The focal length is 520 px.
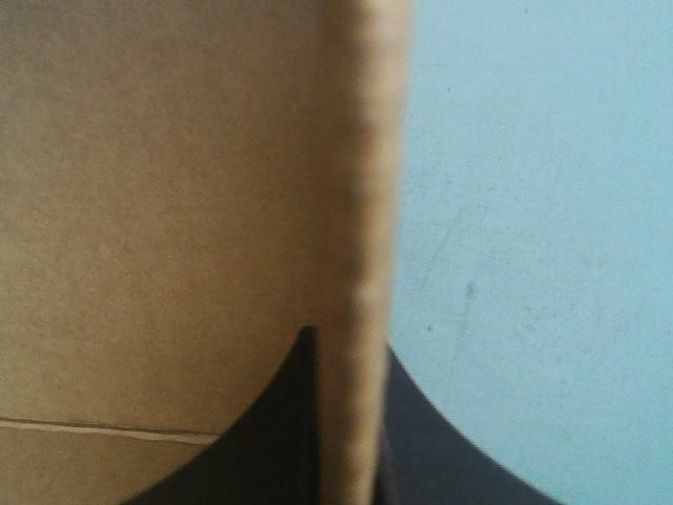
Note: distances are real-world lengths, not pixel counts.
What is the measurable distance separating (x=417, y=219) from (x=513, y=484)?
302mm

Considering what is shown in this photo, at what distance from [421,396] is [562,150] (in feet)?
1.088

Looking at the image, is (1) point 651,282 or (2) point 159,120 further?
(1) point 651,282

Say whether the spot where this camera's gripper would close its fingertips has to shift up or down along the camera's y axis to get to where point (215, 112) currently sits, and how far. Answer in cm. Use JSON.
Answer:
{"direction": "up", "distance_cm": 7.0}

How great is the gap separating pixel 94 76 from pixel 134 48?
16mm

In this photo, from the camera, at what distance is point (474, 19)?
1.282ft

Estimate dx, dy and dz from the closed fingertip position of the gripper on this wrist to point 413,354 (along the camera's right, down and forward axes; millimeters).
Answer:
(50, 51, 221)

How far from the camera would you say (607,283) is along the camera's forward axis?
1.163 ft

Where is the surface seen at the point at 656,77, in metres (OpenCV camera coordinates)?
(0.235, -0.111, 0.384)

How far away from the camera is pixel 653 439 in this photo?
0.334m

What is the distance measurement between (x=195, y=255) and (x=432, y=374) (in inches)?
8.40

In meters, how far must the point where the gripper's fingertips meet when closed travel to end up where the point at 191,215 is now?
0.084

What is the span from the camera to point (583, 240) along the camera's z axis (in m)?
0.360

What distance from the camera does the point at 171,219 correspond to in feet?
0.589

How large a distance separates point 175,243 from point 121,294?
2.8 cm

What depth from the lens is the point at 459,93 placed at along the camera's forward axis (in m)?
0.380

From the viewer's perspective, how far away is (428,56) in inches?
15.17

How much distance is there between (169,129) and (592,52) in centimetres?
34.0

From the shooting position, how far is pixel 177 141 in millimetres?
173

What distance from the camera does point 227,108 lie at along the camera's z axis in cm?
17.0

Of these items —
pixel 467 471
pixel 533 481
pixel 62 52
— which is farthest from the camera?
pixel 533 481

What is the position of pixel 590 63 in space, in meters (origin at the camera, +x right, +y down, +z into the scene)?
(0.187, -0.121, 0.386)

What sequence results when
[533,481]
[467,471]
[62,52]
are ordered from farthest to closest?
[533,481], [62,52], [467,471]

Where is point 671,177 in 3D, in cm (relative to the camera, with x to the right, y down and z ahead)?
(23.7, -3.6, 37.0)

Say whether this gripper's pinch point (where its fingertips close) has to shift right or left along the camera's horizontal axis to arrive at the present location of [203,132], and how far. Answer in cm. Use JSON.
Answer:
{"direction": "left", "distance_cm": 4.5}

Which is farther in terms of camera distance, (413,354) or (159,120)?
(413,354)
